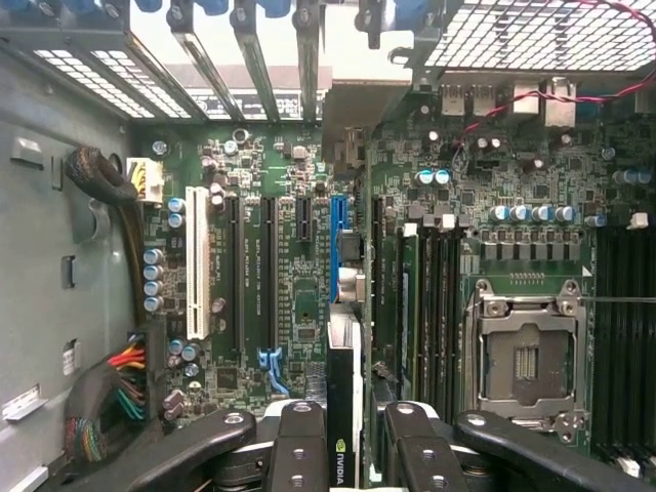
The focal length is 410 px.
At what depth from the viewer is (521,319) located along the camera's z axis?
0.24m

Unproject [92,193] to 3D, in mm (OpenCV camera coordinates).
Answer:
(-104, -26, 177)

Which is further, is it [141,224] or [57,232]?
[141,224]

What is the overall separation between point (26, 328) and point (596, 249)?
0.977 feet

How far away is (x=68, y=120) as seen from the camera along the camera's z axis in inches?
6.97

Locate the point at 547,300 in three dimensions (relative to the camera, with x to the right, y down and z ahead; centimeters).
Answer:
(13.3, 3.0, 24.1)

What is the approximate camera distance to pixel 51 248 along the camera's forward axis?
167 mm

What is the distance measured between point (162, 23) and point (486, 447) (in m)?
0.15

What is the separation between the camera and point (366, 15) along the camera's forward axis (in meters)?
0.13

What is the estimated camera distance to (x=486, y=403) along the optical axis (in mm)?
243

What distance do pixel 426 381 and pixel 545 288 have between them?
9.3cm

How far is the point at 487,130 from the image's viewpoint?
0.776 ft

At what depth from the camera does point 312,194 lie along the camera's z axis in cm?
24.0

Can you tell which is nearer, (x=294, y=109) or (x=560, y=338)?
(x=294, y=109)

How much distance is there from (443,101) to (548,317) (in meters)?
0.14

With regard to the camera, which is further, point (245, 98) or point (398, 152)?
point (398, 152)

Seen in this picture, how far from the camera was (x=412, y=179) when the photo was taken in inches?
9.51

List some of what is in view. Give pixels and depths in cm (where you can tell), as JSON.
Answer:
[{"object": "bare CPU socket", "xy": [525, 359], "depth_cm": 24.6}, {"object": "motherboard", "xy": [287, 297], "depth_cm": 24.1}, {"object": "gpu", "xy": [343, 369]}]
